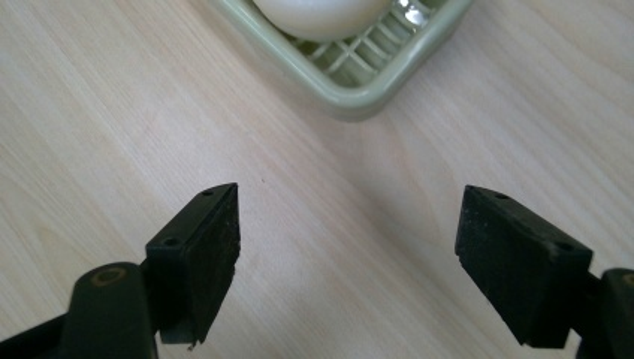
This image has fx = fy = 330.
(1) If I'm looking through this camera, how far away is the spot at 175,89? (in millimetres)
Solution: 171
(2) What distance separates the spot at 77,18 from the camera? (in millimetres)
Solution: 174
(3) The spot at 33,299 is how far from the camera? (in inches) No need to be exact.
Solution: 7
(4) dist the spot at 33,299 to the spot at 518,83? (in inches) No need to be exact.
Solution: 11
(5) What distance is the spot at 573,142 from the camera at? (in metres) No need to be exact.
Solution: 0.15
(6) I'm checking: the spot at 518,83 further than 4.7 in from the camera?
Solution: yes
